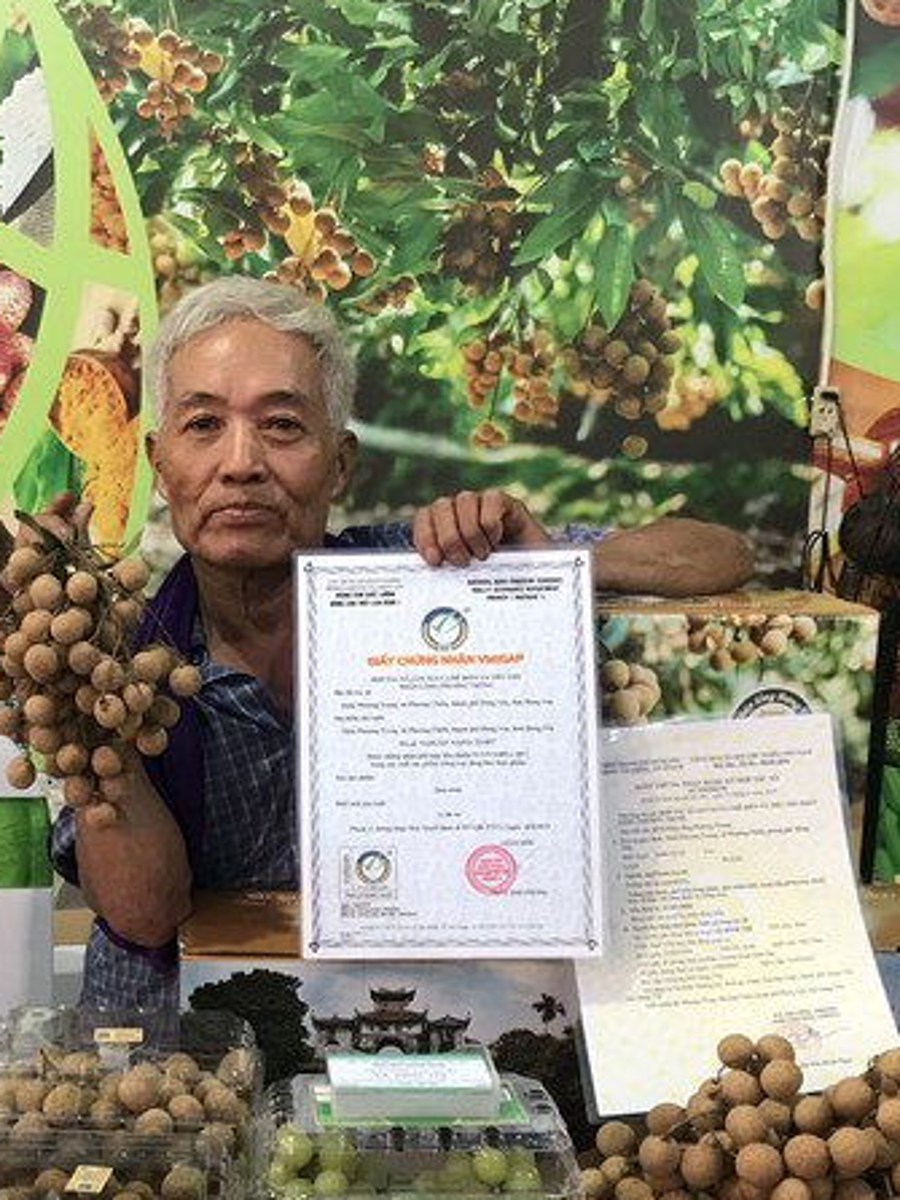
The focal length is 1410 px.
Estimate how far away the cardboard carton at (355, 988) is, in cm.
142.6
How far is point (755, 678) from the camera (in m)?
1.492
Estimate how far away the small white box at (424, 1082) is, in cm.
113.8
